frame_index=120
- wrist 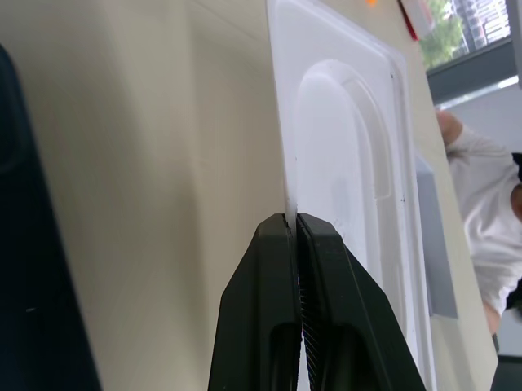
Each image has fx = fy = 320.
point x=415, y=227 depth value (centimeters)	17.0
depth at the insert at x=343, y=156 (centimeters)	15.2
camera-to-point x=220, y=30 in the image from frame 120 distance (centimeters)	17.7
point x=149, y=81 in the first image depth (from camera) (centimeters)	13.5
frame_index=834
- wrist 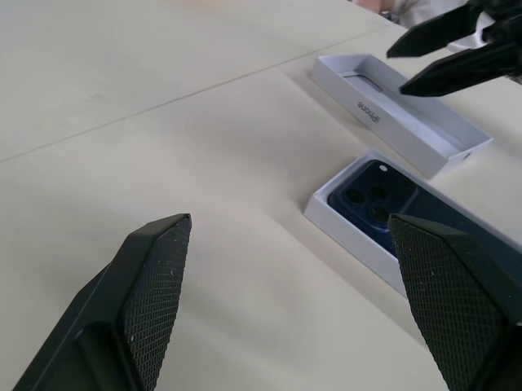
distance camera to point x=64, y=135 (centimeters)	21.6
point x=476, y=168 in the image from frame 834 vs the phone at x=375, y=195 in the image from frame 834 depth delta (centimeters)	9.9
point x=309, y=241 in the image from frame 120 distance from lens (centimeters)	7.5
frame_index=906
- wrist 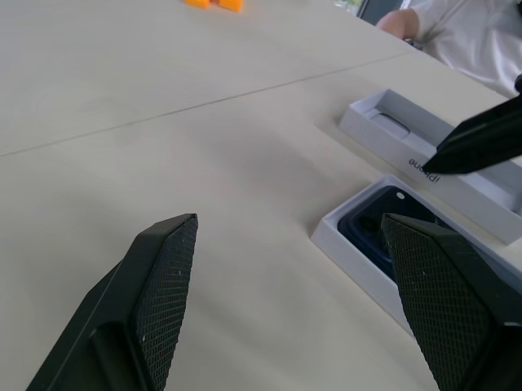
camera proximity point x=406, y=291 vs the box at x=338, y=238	point x=406, y=291
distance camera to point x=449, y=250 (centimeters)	7.1
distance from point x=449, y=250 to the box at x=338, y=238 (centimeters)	11.6
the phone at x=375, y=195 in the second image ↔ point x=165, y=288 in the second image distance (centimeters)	17.0
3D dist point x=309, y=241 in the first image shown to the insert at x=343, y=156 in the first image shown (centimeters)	8.7
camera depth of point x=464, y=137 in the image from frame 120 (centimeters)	93.7
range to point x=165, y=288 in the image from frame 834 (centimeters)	7.5
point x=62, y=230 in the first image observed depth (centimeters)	9.7
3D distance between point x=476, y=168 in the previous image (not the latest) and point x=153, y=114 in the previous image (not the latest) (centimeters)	30.4
